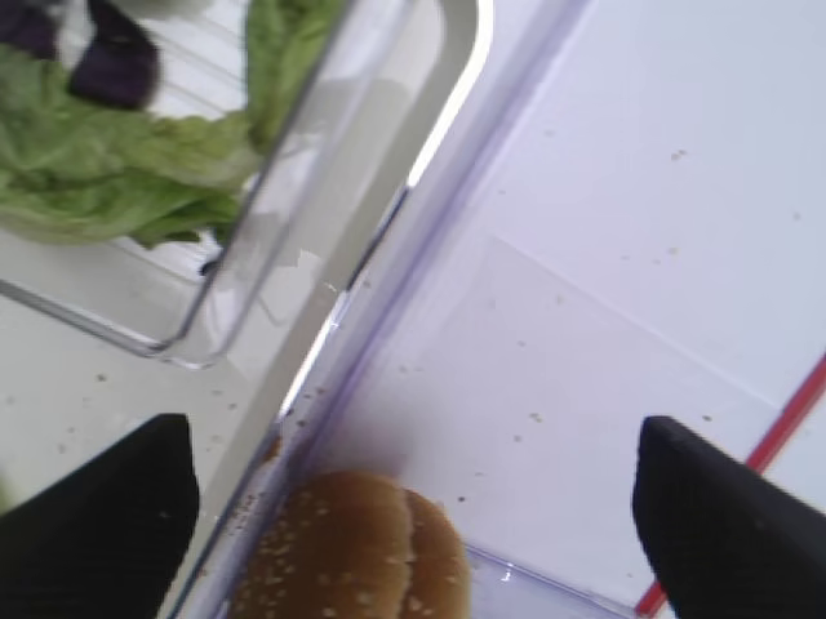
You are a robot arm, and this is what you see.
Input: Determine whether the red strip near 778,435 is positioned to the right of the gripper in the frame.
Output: yes
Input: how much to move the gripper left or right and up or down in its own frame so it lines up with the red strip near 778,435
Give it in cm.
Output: 15 cm right; 7 cm down
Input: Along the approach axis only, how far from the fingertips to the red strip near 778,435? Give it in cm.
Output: 12 cm
